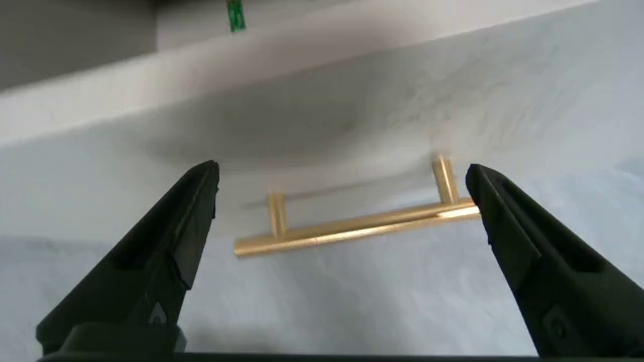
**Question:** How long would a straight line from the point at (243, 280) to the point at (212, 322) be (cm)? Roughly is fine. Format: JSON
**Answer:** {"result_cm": 4}

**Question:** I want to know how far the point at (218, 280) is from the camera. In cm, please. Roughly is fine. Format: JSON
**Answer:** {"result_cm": 27}

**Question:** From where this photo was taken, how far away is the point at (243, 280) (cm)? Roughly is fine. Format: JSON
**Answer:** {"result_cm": 27}

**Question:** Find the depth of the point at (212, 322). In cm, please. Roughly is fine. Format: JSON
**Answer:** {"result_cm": 26}

